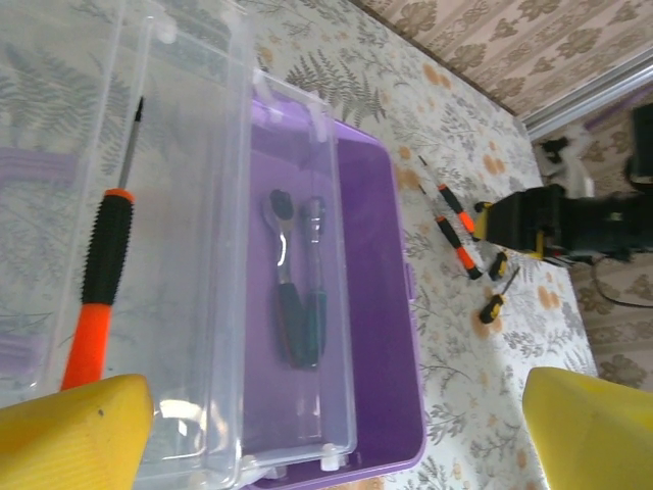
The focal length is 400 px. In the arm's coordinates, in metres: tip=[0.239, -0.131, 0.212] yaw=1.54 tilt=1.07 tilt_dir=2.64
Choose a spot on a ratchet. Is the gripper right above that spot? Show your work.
Ratchet: pixel (280, 277)
Going straight down, the gripper lands at: (124, 419)
Error right in the picture ≈ 0.096 m
Error up in the picture ≈ 0.110 m
Picture right, in the arm's axes = (cos(yaw), sin(yaw)) = (cos(1.54), sin(1.54)) = (0.031, 1.000)
Picture up, in the arm's axes = (-sin(yaw), cos(yaw)) = (-1.000, 0.031)
Move = error right · picture right + error up · picture up = 0.096 · (0.031, 1.000) + 0.110 · (-1.000, 0.031) = (-0.107, 0.099) m
Target = tip + move = (0.239, -0.131) + (-0.107, 0.099) = (0.132, -0.032) m
Length of the move = √((-0.107)² + 0.099²) = 0.146 m
Lined up (within 0.02 m)? 0.146 ≥ 0.02, so no
